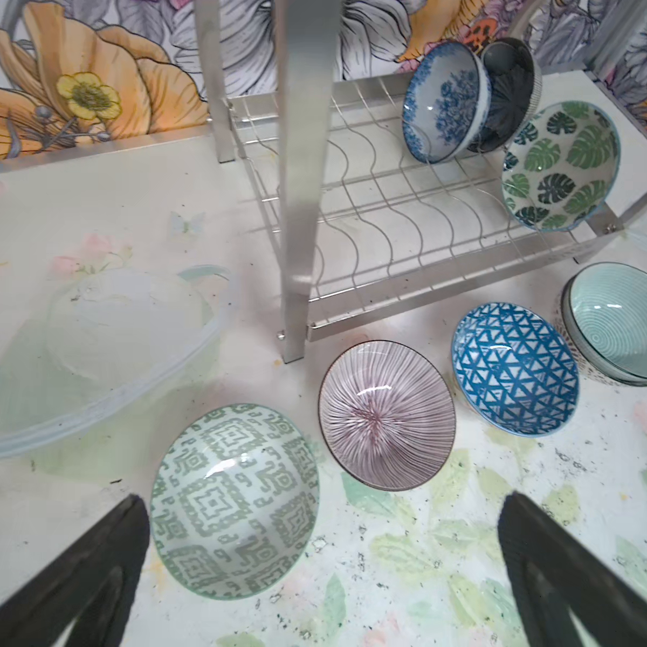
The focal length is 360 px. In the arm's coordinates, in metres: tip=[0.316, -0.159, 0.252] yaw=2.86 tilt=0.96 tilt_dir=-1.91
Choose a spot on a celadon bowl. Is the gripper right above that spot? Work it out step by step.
Celadon bowl: pixel (629, 327)
Where the gripper would land: (299, 521)
Error right in the picture ≈ 0.335 m
Error up in the picture ≈ 0.163 m
Picture right, in the arm's axes = (cos(yaw), sin(yaw)) = (cos(2.86), sin(2.86)) = (-0.961, 0.278)
Picture up, in the arm's axes = (-sin(yaw), cos(yaw)) = (-0.278, -0.961)
Move = error right · picture right + error up · picture up = 0.335 · (-0.961, 0.278) + 0.163 · (-0.278, -0.961) = (-0.367, -0.064) m
New position = tip + move = (0.316, -0.159) + (-0.367, -0.064) = (-0.051, -0.223) m
Length of the move = √((-0.367)² + (-0.064)²) = 0.373 m
Lined up (within 0.02 m)? 0.373 ≥ 0.02, so no
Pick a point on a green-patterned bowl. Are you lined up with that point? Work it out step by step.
Green-patterned bowl: pixel (233, 502)
Where the gripper would land: (299, 521)
Error right in the picture ≈ -0.054 m
Error up in the picture ≈ 0.014 m
Picture right, in the arm's axes = (cos(yaw), sin(yaw)) = (cos(2.86), sin(2.86)) = (-0.961, 0.278)
Picture up, in the arm's axes = (-sin(yaw), cos(yaw)) = (-0.278, -0.961)
Move = error right · picture right + error up · picture up = -0.054 · (-0.961, 0.278) + 0.014 · (-0.278, -0.961) = (0.048, -0.028) m
New position = tip + move = (0.316, -0.159) + (0.048, -0.028) = (0.364, -0.187) m
Length of the move = √(0.048² + (-0.028)²) = 0.056 m
Lined up (within 0.02 m)? 0.056 ≥ 0.02, so no
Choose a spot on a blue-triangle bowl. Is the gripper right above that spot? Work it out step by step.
Blue-triangle bowl: pixel (516, 367)
Where the gripper would land: (299, 521)
Error right in the picture ≈ 0.215 m
Error up in the picture ≈ 0.127 m
Picture right, in the arm's axes = (cos(yaw), sin(yaw)) = (cos(2.86), sin(2.86)) = (-0.961, 0.278)
Picture up, in the arm's axes = (-sin(yaw), cos(yaw)) = (-0.278, -0.961)
Move = error right · picture right + error up · picture up = 0.215 · (-0.961, 0.278) + 0.127 · (-0.278, -0.961) = (-0.242, -0.062) m
New position = tip + move = (0.316, -0.159) + (-0.242, -0.062) = (0.074, -0.221) m
Length of the move = √((-0.242)² + (-0.062)²) = 0.250 m
Lined up (within 0.02 m)? 0.250 ≥ 0.02, so no
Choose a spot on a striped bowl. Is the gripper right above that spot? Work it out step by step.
Striped bowl: pixel (386, 413)
Where the gripper would land: (299, 521)
Error right in the picture ≈ 0.078 m
Error up in the picture ≈ 0.082 m
Picture right, in the arm's axes = (cos(yaw), sin(yaw)) = (cos(2.86), sin(2.86)) = (-0.961, 0.278)
Picture up, in the arm's axes = (-sin(yaw), cos(yaw)) = (-0.278, -0.961)
Move = error right · picture right + error up · picture up = 0.078 · (-0.961, 0.278) + 0.082 · (-0.278, -0.961) = (-0.098, -0.057) m
New position = tip + move = (0.316, -0.159) + (-0.098, -0.057) = (0.218, -0.216) m
Length of the move = √((-0.098)² + (-0.057)²) = 0.113 m
Lined up (within 0.02 m)? 0.113 ≥ 0.02, so no
